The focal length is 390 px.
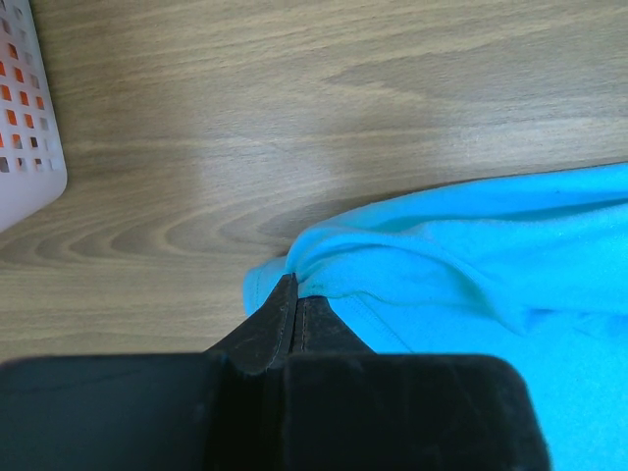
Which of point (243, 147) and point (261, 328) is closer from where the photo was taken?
point (261, 328)

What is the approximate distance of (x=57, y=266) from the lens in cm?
23.6

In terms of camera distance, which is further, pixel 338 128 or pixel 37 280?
pixel 37 280

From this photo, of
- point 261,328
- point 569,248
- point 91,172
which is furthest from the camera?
point 91,172

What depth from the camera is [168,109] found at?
0.210 metres

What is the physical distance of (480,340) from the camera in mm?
217

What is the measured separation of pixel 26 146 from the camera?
0.178 metres

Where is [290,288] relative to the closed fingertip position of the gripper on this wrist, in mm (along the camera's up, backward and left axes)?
(1, 26, 2)

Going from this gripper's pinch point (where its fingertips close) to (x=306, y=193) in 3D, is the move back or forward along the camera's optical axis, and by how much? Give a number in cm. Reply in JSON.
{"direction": "forward", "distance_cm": 6.3}

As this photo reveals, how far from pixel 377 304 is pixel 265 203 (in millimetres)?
84

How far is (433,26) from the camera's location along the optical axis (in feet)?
0.620

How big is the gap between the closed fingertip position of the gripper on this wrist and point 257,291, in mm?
78

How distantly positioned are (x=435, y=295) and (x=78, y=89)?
0.750ft

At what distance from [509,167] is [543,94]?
0.125 ft

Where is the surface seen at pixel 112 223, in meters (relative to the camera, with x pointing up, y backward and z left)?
(0.011, -0.227, 0.122)

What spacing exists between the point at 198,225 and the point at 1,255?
132mm

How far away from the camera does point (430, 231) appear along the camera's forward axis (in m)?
0.196

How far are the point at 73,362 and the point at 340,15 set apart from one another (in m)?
0.204

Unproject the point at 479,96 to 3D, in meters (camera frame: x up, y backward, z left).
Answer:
(0.073, -0.193, -0.083)

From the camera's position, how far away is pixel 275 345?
3.15 inches

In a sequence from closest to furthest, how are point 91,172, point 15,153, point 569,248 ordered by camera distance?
point 15,153, point 569,248, point 91,172

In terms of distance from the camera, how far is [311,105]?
0.663 feet

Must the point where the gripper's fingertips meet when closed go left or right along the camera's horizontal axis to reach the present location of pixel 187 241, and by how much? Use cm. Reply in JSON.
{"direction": "left", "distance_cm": 7.0}

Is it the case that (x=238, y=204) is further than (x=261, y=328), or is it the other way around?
(x=238, y=204)

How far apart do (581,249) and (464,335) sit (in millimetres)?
74

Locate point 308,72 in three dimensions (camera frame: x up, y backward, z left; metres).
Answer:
(0.088, -0.199, 0.004)

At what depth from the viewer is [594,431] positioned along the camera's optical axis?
0.737 ft
